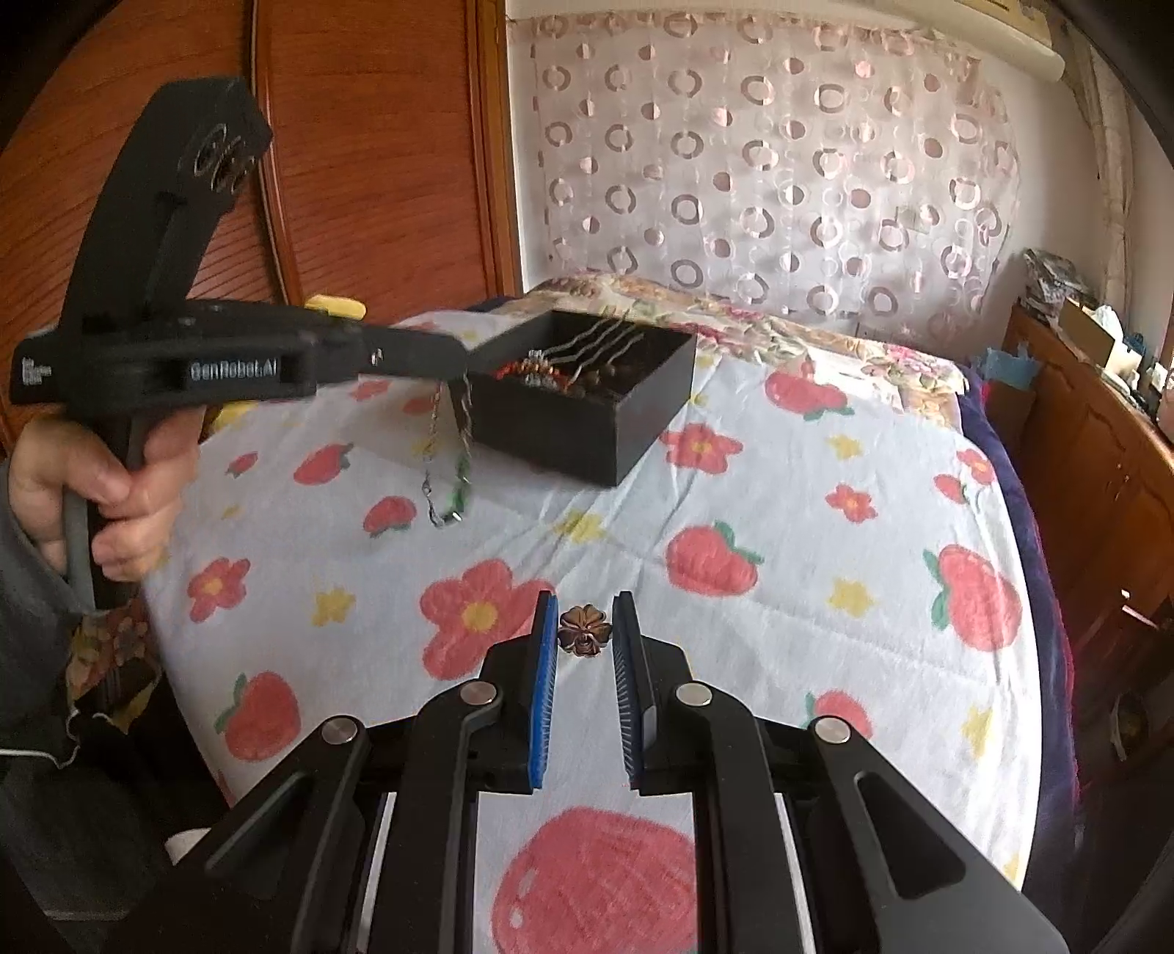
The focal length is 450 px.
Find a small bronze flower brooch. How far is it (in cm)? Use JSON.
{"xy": [584, 630], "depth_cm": 12.3}
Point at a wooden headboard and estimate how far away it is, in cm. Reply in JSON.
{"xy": [367, 147], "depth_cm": 73.5}
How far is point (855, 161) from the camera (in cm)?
121.7
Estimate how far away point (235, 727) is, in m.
0.145
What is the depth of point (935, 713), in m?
0.141
